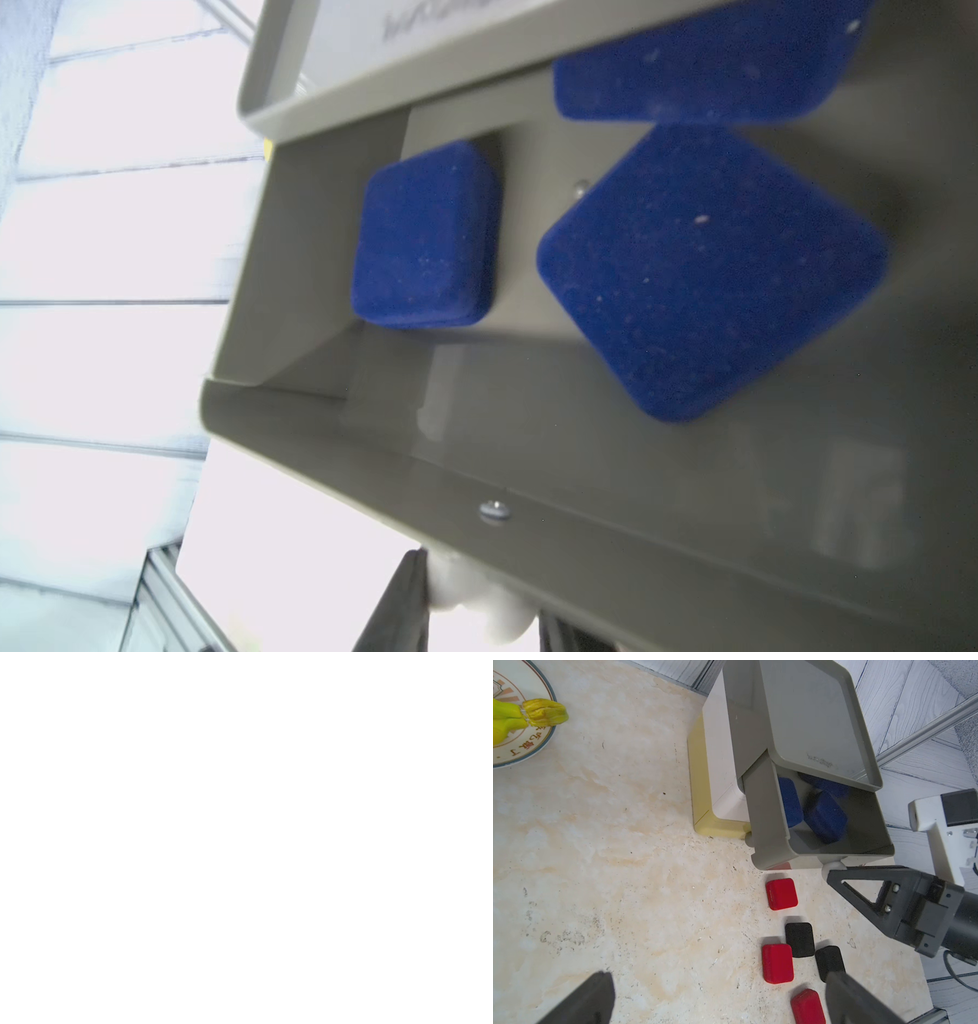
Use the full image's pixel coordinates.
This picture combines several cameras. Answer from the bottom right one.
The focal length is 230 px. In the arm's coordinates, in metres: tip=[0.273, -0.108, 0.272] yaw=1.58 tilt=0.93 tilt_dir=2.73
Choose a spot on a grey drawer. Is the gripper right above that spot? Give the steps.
Grey drawer: at (767, 815)
Going straight down, the gripper lands at: (620, 951)
Gap right in the picture: about 0.103 m
Gap up in the picture: about 0.127 m
Picture right, in the arm's axes = (cos(yaw), sin(yaw)) = (cos(1.58), sin(1.58)) = (-0.009, 1.000)
Picture up, in the arm's axes = (-sin(yaw), cos(yaw)) = (-1.000, -0.009)
Move = gap right * picture right + gap up * picture up = 0.103 * (-0.009, 1.000) + 0.127 * (-1.000, -0.009) = (-0.128, 0.102) m
New position = tip + move = (0.273, -0.108) + (-0.128, 0.102) = (0.145, -0.006) m
Length of the move = sqrt((-0.128)^2 + 0.102^2) = 0.164 m
Lined up (within 0.02 m)? 0.164 >= 0.02, so no
